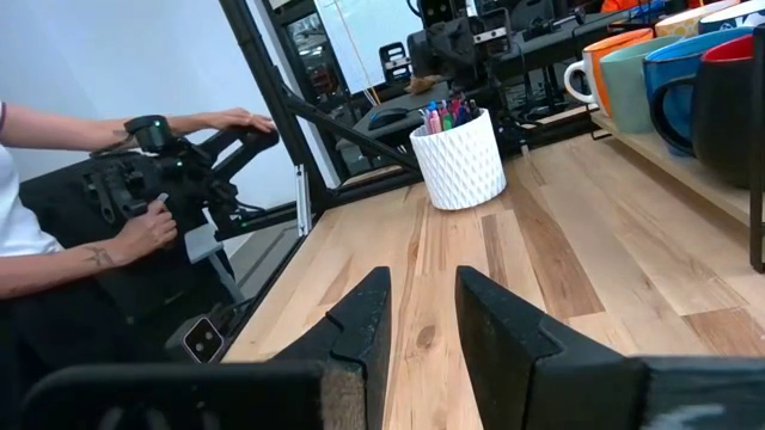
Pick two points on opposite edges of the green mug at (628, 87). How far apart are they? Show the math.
Real size ≈ 10.6 cm
Edges: (617, 126), (643, 42)
Size in pixels = sqrt((643 - 617)^2 + (126 - 42)^2) = 88 px
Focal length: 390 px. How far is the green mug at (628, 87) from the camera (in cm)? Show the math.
Depth = focal length * real size / size in pixels = 390 * 10.6 / 88 = 47.0 cm
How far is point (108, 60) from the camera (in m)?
2.246
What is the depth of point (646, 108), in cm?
46.4
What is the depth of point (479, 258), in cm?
44.9
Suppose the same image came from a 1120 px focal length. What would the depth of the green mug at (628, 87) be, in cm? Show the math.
Depth = focal length * real size / size in pixels = 1120 * 10.6 / 88 = 134.9 cm
